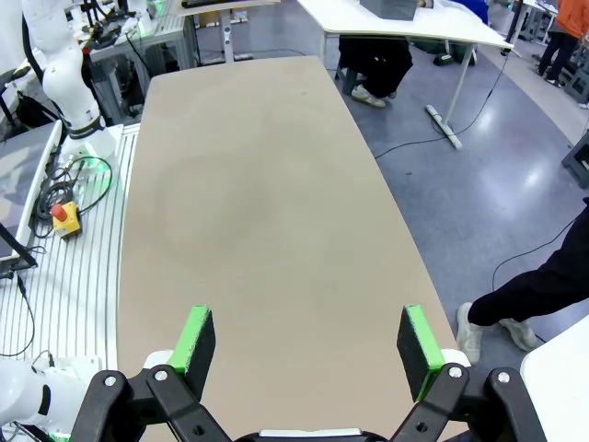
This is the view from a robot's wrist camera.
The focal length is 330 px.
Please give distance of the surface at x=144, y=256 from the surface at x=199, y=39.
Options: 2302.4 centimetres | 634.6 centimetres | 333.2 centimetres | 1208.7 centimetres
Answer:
333.2 centimetres
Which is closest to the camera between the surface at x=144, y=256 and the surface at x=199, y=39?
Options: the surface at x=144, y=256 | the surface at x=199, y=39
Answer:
the surface at x=144, y=256
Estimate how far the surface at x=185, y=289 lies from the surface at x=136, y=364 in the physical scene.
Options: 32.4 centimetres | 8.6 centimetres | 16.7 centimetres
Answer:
16.7 centimetres
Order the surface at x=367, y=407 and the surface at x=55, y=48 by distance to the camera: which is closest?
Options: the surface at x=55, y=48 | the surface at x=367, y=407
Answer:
the surface at x=367, y=407
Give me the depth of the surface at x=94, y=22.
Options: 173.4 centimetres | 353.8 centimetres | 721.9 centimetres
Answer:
173.4 centimetres
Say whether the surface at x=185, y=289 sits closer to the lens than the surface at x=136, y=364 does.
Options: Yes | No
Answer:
No
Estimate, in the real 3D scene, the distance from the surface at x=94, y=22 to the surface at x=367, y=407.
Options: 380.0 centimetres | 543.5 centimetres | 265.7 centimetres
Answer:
265.7 centimetres
